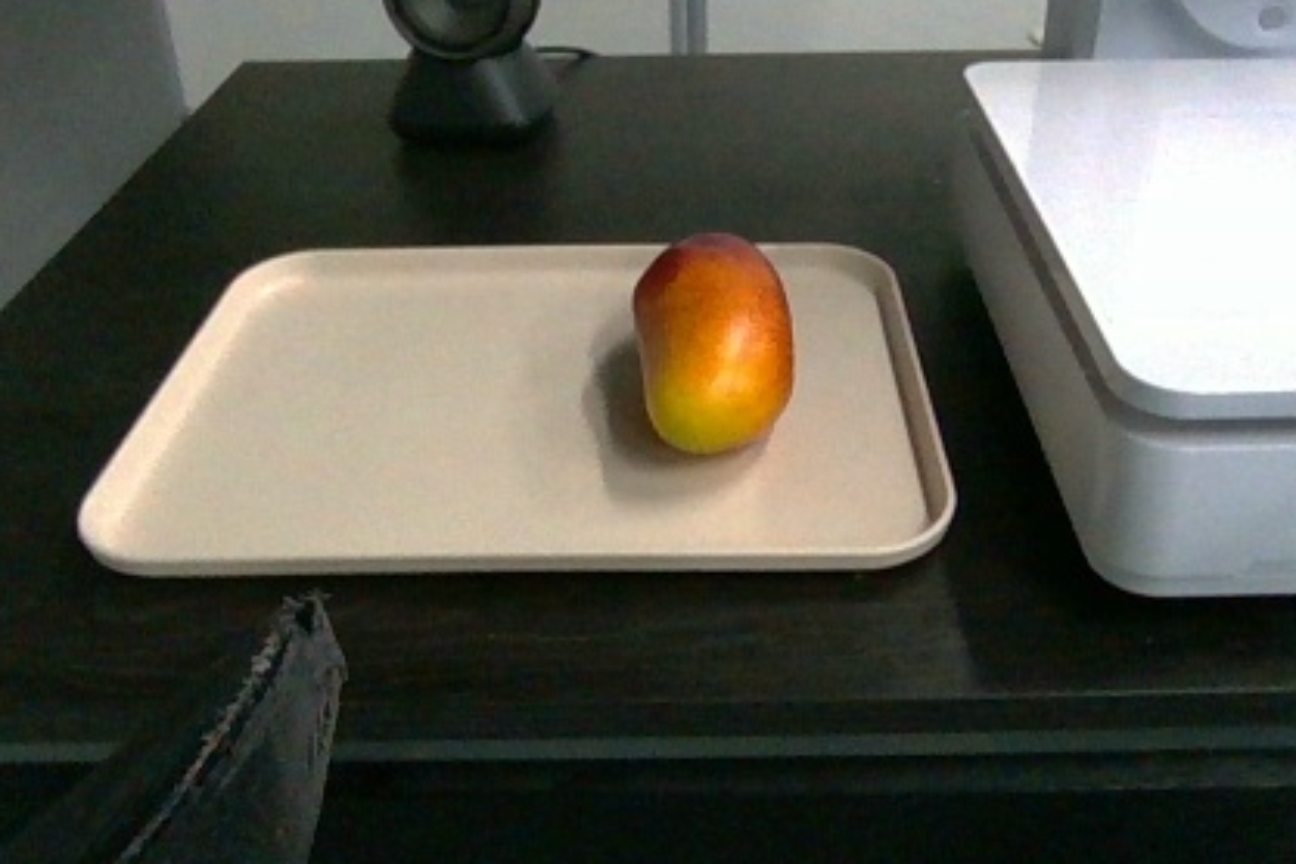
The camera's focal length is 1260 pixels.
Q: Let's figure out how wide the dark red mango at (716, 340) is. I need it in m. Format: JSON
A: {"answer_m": 0.058}
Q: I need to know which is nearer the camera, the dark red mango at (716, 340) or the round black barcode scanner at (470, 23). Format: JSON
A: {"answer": "dark red mango"}
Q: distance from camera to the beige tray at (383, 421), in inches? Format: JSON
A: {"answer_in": 19.3}
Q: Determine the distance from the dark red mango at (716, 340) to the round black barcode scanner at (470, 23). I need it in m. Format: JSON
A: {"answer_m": 0.351}
